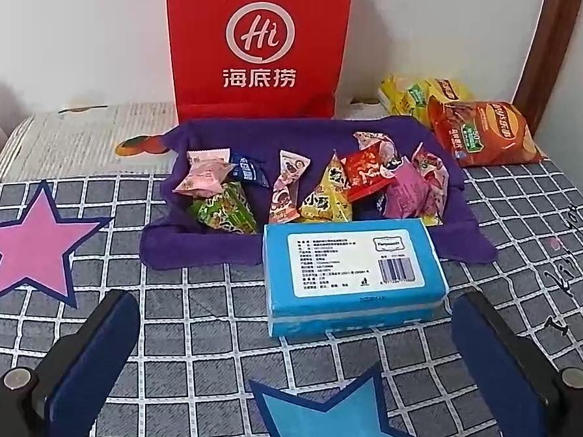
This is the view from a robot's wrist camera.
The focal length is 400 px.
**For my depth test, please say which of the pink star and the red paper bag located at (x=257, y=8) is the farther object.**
red paper bag

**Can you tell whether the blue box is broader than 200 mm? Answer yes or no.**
no

